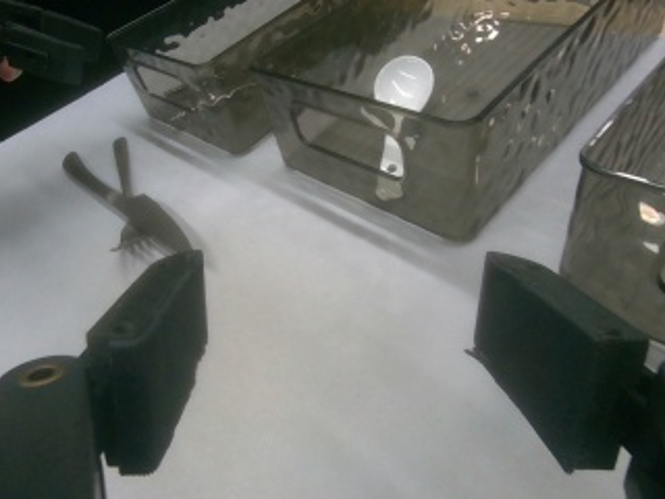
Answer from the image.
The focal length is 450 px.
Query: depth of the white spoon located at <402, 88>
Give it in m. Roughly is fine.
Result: about 0.33m
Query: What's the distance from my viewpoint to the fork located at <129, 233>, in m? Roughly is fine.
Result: about 0.31m
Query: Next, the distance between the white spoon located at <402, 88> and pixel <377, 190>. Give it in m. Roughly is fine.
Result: about 0.11m
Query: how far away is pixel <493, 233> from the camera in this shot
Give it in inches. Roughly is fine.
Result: about 10in
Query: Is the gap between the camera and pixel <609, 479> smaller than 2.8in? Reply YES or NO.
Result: NO
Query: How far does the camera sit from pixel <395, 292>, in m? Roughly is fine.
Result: about 0.24m
